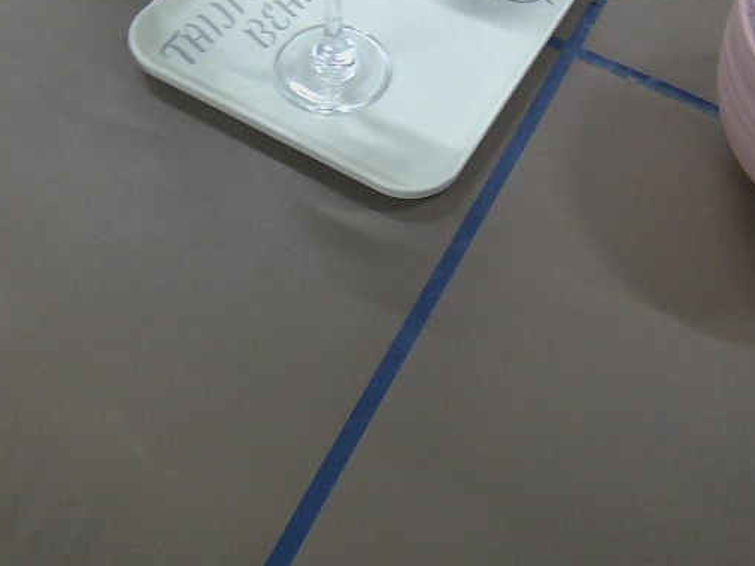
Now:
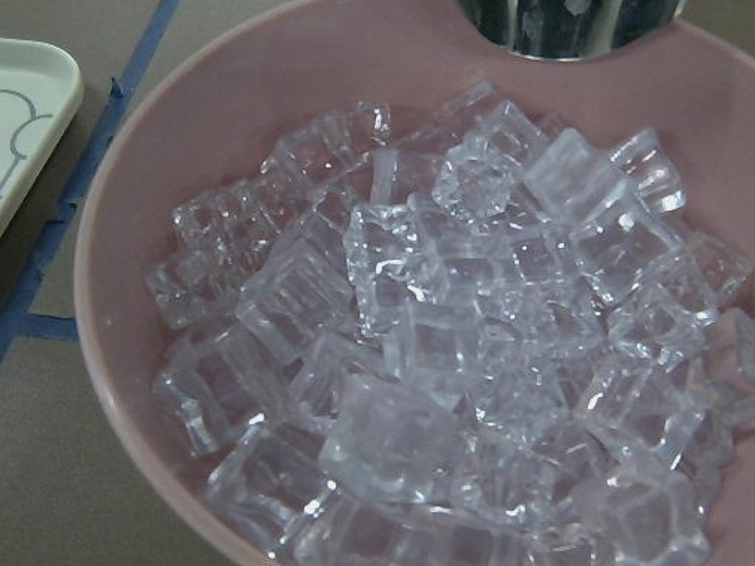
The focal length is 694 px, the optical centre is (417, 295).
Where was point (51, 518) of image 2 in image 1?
[598, 150]
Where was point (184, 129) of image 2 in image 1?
out of view
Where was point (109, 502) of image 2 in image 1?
[628, 153]
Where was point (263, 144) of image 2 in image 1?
out of view
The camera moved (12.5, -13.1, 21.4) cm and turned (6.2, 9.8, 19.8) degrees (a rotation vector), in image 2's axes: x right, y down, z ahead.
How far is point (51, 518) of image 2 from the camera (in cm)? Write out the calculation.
In image 1: (598, 150)
Lens distortion: small
Without the rotation = (598, 150) rotated by (-6.2, -9.8, -19.8) degrees = (431, 198)
Disparity in x = 431 - 51 = 380 px
Pixels from centre = 431 - 417 = 14 px
Depth = (focal length × move right - pixels from centre × move ahead) / disparity = (694 × 12.5 - 14 × 21.4) / 380 = (8675 - 299.6) / 380 = 8375.4 / 380 = 22.0 cm
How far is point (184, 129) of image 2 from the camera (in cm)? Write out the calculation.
In image 1: out of view, so can't triangulate
Depth by eye ≈ 19.8 cm
